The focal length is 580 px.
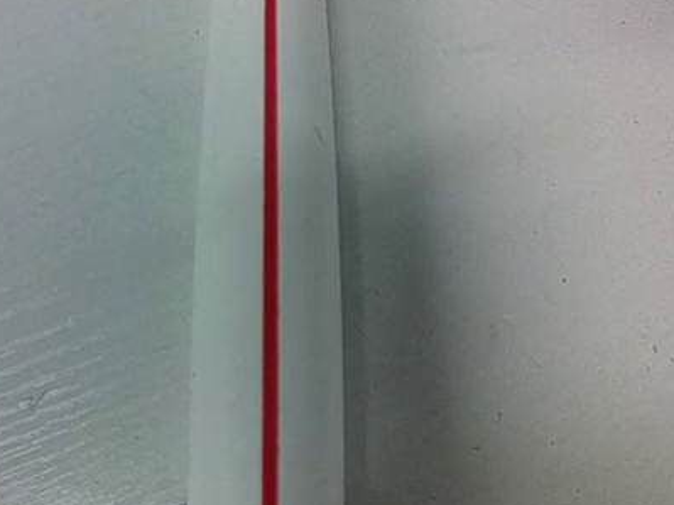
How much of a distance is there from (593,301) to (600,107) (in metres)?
0.054

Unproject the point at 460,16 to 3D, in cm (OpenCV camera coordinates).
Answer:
(3.4, -6.2, 14.4)

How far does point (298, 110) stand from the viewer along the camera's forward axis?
11.7 centimetres

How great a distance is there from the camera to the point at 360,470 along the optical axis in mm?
103

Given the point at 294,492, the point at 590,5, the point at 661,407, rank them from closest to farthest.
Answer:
the point at 294,492 < the point at 661,407 < the point at 590,5

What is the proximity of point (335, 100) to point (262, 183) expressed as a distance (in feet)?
0.101

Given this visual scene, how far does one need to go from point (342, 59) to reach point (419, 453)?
88 mm

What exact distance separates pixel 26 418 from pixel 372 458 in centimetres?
6.6

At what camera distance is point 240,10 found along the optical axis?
12.6 centimetres

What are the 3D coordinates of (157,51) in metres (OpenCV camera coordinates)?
(-0.041, -0.047, 0.125)

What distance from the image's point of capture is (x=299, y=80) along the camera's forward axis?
11.9cm

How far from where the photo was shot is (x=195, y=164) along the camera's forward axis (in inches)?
4.60

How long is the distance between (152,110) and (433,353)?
78mm

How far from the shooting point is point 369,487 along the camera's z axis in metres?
0.102

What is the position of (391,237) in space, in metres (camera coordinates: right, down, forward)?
(0.011, -0.003, 0.119)

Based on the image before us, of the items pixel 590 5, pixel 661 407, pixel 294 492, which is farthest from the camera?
pixel 590 5

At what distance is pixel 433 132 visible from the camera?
129 mm

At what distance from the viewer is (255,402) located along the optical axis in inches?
3.81

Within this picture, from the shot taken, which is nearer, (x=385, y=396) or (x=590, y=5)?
(x=385, y=396)

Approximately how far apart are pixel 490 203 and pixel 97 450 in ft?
0.312

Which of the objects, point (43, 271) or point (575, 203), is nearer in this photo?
point (43, 271)

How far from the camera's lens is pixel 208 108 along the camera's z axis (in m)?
0.121
